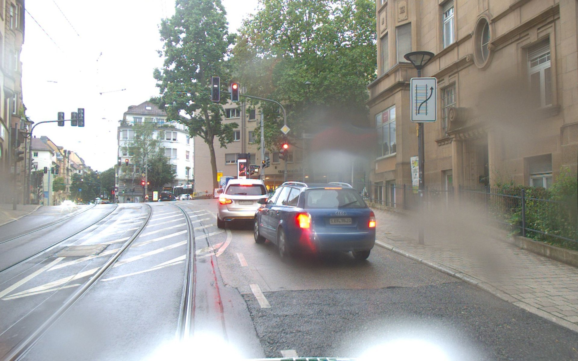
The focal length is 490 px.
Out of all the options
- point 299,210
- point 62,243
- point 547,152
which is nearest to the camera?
point 299,210

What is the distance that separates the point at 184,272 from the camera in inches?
316

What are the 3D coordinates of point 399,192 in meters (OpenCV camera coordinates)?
(4.60, 0.60, 21.11)

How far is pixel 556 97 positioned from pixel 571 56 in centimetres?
208

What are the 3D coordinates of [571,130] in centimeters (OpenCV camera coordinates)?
(647, -106, 1133)

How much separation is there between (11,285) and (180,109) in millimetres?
46181

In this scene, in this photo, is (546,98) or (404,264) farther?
(546,98)

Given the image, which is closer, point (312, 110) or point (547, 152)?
point (547, 152)

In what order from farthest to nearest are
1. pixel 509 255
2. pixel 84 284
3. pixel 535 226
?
pixel 535 226
pixel 509 255
pixel 84 284

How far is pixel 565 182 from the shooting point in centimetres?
942

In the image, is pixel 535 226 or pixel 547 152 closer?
pixel 535 226

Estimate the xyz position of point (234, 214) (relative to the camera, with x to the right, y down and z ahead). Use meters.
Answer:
(-1.77, 1.05, 14.40)

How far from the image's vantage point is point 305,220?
8.55 meters

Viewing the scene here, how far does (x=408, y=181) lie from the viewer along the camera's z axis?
20754 millimetres

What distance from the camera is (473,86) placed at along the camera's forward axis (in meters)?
17.4

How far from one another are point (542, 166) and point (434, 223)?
3.75 metres

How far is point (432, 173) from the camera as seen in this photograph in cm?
2038

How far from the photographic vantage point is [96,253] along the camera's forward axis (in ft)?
33.2

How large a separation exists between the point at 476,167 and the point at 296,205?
10.7 meters

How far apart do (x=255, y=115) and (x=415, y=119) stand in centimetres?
5556

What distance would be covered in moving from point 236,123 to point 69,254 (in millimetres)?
48849

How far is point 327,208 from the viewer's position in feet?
28.1

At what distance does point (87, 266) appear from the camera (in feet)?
28.4
